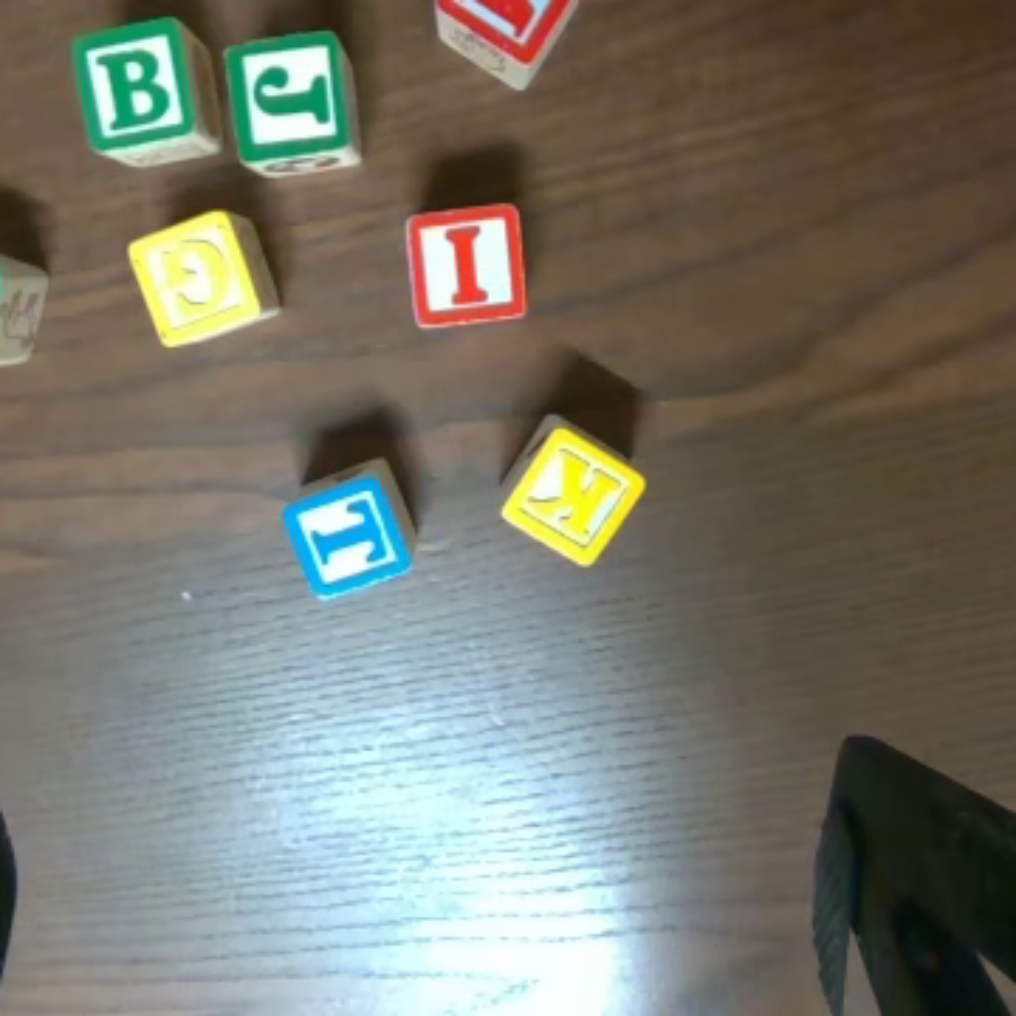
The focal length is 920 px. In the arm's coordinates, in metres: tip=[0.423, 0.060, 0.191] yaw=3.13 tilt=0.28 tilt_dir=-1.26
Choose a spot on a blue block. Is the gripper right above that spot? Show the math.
Blue block: pixel (345, 520)
Spot straight below the gripper: (448, 509)
Offset right in the image ≈ -0.029 m
Offset up in the image ≈ 0.002 m
Image right, in the arm's axes = (cos(yaw), sin(yaw)) = (cos(3.13), sin(3.13)) = (-1.000, 0.012)
Image up, in the arm's axes = (-sin(yaw), cos(yaw)) = (-0.012, -1.000)
Move = offset right × image right + offset up × image up = -0.029 × (-1.000, 0.012) + 0.002 × (-0.012, -1.000) = (0.029, -0.002) m
Goal = tip + move = (0.423, 0.060) + (0.029, -0.002) = (0.452, 0.058) m
Distance to move = √(0.029² + (-0.002)²) = 0.029 m
Lined up (within 0.02 m)? 0.029 ≥ 0.02, so no
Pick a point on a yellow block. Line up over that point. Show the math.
Yellow block: pixel (577, 492)
Spot straight below the gripper: (448, 509)
Offset right in the image ≈ 0.037 m
Offset up in the image ≈ 0.011 m
Image right, in the arm's axes = (cos(yaw), sin(yaw)) = (cos(3.13), sin(3.13)) = (-1.000, 0.012)
Image up, in the arm's axes = (-sin(yaw), cos(yaw)) = (-0.012, -1.000)
Move = offset right × image right + offset up × image up = 0.037 × (-1.000, 0.012) + 0.011 × (-0.012, -1.000) = (-0.037, -0.011) m
Goal = tip + move = (0.423, 0.060) + (-0.037, -0.011) = (0.386, 0.049) m
Distance to move = √((-0.037)² + (-0.011)²) = 0.039 m
Lined up to begin with (within 0.02 m)? 0.039 ≥ 0.02, so no
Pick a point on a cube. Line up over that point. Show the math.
Cube: pixel (145, 71)
Spot straight below the gripper: (448, 509)
Offset right in the image ≈ -0.080 m
Offset up in the image ≈ 0.123 m
Image right, in the arm's axes = (cos(yaw), sin(yaw)) = (cos(3.13), sin(3.13)) = (-1.000, 0.012)
Image up, in the arm's axes = (-sin(yaw), cos(yaw)) = (-0.012, -1.000)
Move = offset right × image right + offset up × image up = -0.080 × (-1.000, 0.012) + 0.123 × (-0.012, -1.000) = (0.079, -0.124) m
Goal = tip + move = (0.423, 0.060) + (0.079, -0.124) = (0.502, -0.064) m
Distance to move = √(0.079² + (-0.124)²) = 0.147 m
Lined up to begin with (within 0.02 m)? 0.147 ≥ 0.02, so no
